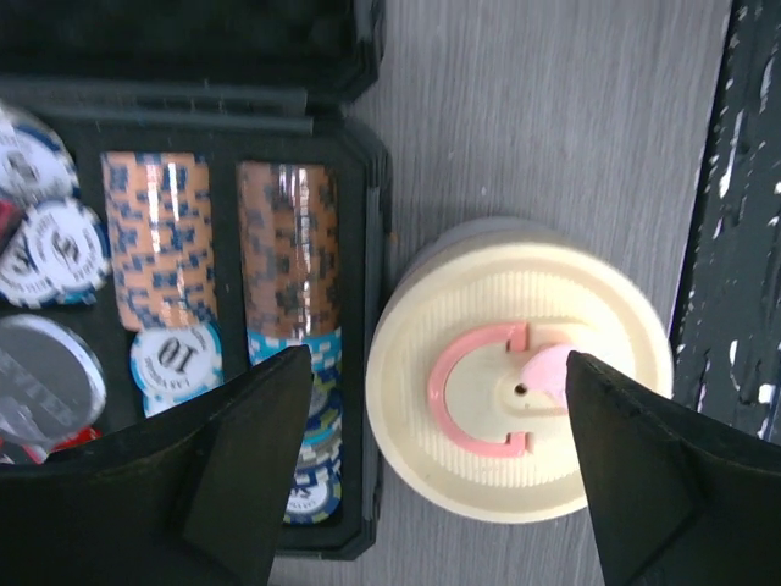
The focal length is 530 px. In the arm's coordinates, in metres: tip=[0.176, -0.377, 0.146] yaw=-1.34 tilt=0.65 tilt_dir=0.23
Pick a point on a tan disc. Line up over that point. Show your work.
Tan disc: at (509, 299)
Going straight down, the gripper lands at: (440, 316)
Error right in the picture ≈ 0.025 m
Error up in the picture ≈ 0.005 m
Picture right, in the arm's axes = (cos(yaw), sin(yaw)) = (cos(-1.34), sin(-1.34)) = (0.229, -0.973)
Picture up, in the arm's axes = (-sin(yaw), cos(yaw)) = (0.973, 0.229)
Move = error right × picture right + error up × picture up = 0.025 × (0.229, -0.973) + 0.005 × (0.973, 0.229) = (0.011, -0.023) m
Goal = tip + move = (0.176, -0.377) + (0.011, -0.023) = (0.187, -0.400) m
Distance to move = √(0.011² + (-0.023)²) = 0.025 m
Lined up before moving (within 0.02 m)? 0.025 ≥ 0.02, so no
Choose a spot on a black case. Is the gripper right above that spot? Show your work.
Black case: at (232, 97)
Going straight down, the gripper lands at: (440, 316)
Error right in the picture ≈ -0.078 m
Error up in the picture ≈ 0.080 m
Picture right, in the arm's axes = (cos(yaw), sin(yaw)) = (cos(-1.34), sin(-1.34)) = (0.229, -0.973)
Picture up, in the arm's axes = (-sin(yaw), cos(yaw)) = (0.973, 0.229)
Move = error right × picture right + error up × picture up = -0.078 × (0.229, -0.973) + 0.080 × (0.973, 0.229) = (0.060, 0.094) m
Goal = tip + move = (0.176, -0.377) + (0.060, 0.094) = (0.236, -0.283) m
Distance to move = √(0.060² + 0.094²) = 0.112 m
Lined up (within 0.02 m)? 0.112 ≥ 0.02, so no
